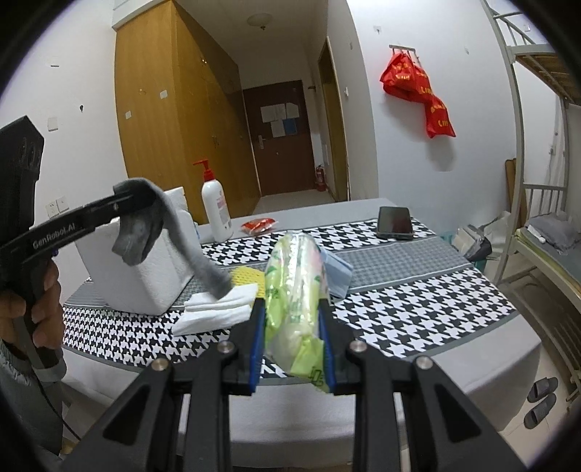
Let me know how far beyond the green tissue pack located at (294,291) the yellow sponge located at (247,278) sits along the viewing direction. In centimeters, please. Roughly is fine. 23 cm
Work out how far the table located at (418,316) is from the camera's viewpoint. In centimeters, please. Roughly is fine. 23 cm
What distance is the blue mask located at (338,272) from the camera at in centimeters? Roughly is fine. 27 cm
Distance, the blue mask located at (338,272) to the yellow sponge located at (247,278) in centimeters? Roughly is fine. 15 cm
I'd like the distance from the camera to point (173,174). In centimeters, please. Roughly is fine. 140 cm
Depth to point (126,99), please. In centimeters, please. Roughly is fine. 108 cm
